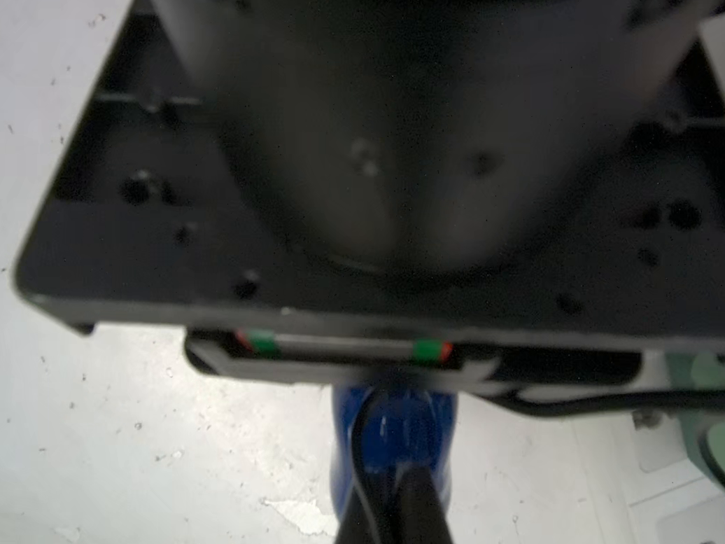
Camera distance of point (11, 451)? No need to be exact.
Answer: 18 cm
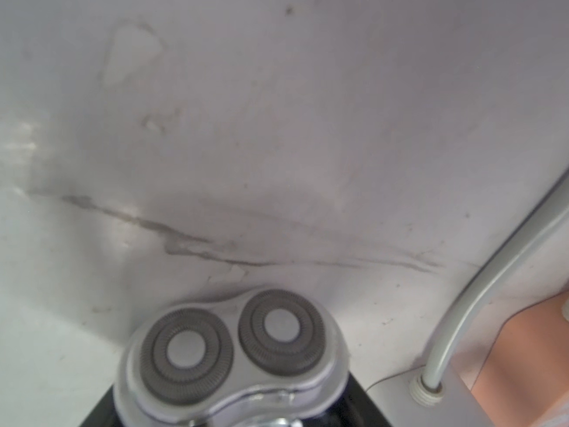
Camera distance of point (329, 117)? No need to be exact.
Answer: 6 cm
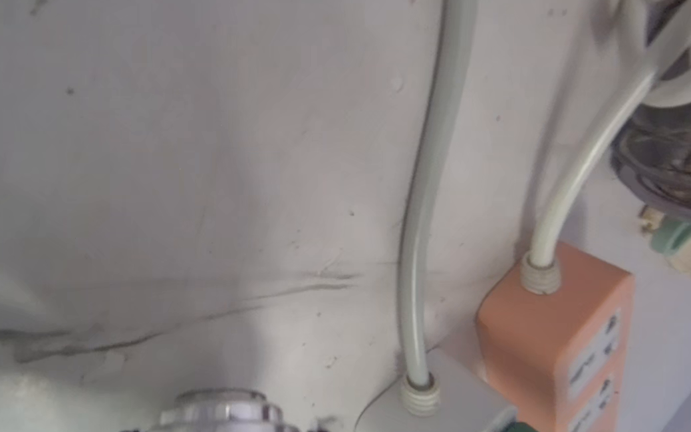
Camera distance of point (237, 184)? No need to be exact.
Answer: 10 cm
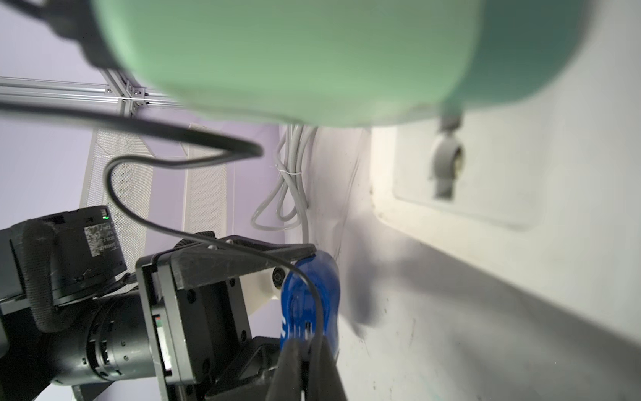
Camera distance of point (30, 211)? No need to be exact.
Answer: 53 cm
